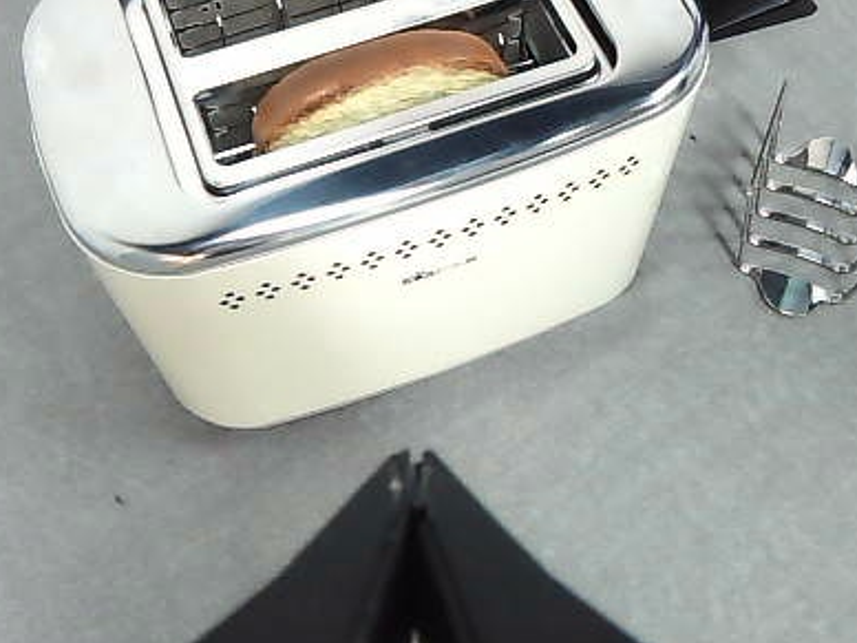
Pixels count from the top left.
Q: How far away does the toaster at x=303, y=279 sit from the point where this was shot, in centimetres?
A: 36.1 cm
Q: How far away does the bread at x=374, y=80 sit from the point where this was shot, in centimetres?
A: 36.3 cm
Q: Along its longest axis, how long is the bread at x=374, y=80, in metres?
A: 0.091 m
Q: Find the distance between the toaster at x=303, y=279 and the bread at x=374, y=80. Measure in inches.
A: 3.0 in
